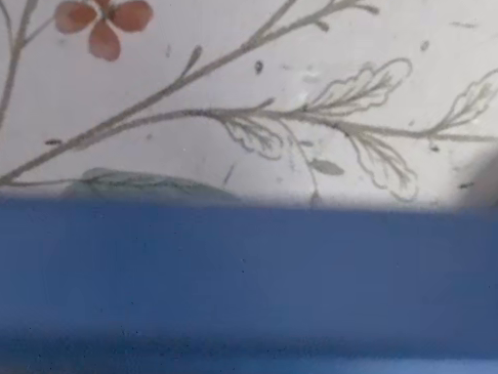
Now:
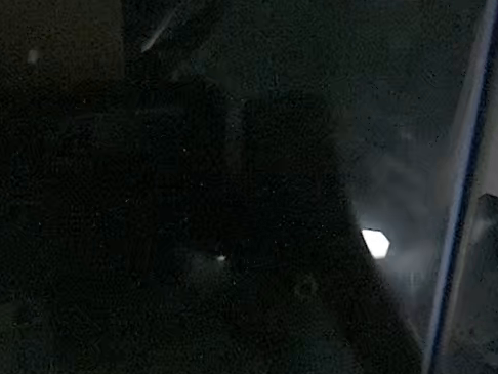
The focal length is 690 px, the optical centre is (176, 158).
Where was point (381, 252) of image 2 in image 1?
moved
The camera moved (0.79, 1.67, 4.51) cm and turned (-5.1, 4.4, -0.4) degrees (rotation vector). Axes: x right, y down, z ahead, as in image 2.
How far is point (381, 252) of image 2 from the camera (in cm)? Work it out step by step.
Same point in image 1: it moved, so can't triangulate
Depth by eye ≈ 8.8 cm
